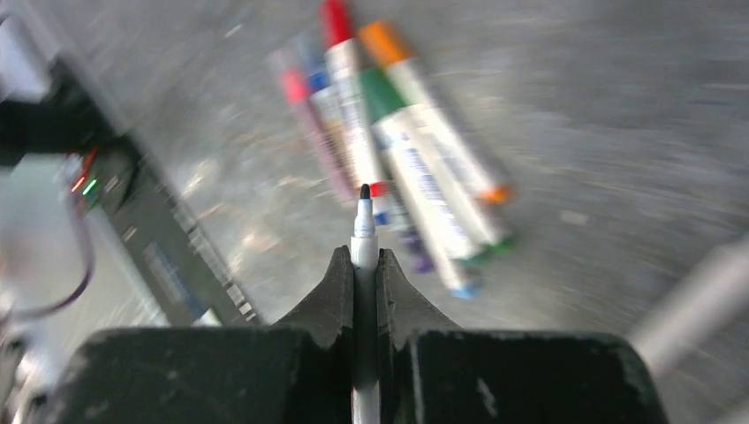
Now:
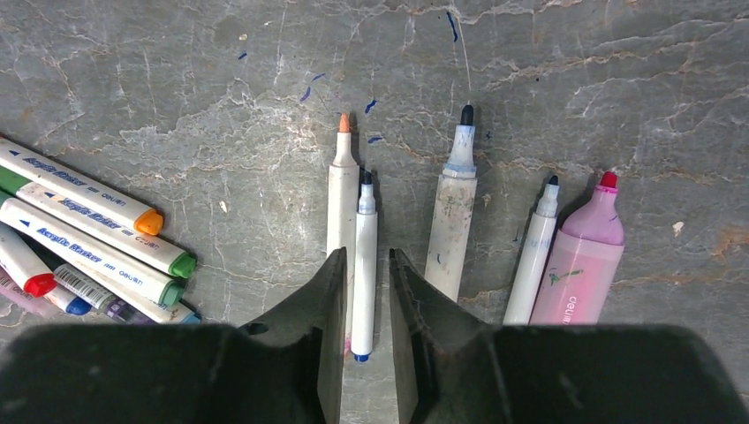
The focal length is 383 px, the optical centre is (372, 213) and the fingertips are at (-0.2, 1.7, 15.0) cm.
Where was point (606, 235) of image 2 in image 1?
out of view
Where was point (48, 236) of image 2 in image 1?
[412, 157]
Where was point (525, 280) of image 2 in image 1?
out of view
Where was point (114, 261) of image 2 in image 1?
[450, 207]
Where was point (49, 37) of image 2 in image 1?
out of view
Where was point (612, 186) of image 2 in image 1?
out of view
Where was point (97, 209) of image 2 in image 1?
[463, 159]
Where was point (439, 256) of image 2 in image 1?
out of view
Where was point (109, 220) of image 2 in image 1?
[464, 171]
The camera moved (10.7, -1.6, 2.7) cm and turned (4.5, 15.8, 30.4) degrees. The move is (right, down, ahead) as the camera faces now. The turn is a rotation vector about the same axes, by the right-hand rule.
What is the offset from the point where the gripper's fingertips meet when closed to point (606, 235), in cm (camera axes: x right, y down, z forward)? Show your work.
Match in image 1: out of view, so can't triangulate
Depth ≈ 13.9 cm
Right of the camera = (x - centre x) × depth / focal length = (606 - 372) × 13.9 / 383 = 8.5 cm
Down from the camera = (y - centre y) × depth / focal length = (235 - 213) × 13.9 / 383 = 0.8 cm
Offset = (right, down, depth) - fingertips = (8.5, 0.8, 13.9) - (-0.2, 1.7, 15.0) = (8.7, -0.9, -1.1) cm
Between the fingers? no
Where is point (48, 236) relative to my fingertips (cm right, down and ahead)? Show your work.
Match in image 1: (412, 157)
Lens distortion: small
Corrected for the turn = (412, 157) rotated by (-4.5, -15.8, -30.4) degrees = (284, 201)
Parallax in x = 284 - 48 = 236 px
Pixels from centre = 284 - 372 = -88 px
Depth = (focal length × move right - pixels from centre × move ahead) / parallax = (383 × 10.7 - (-88) × 2.7) / 236 = (4098.1 - (-237.6)) / 236 = 4335.7 / 236 = 18.4 cm
Right of the camera ≈ -15.8 cm
Down from the camera ≈ 1.1 cm
Offset = (right, down, depth) - fingertips = (-15.8, 1.1, 18.4) - (-0.2, 1.7, 15.0) = (-15.6, -0.6, 3.4) cm
Between the fingers? no
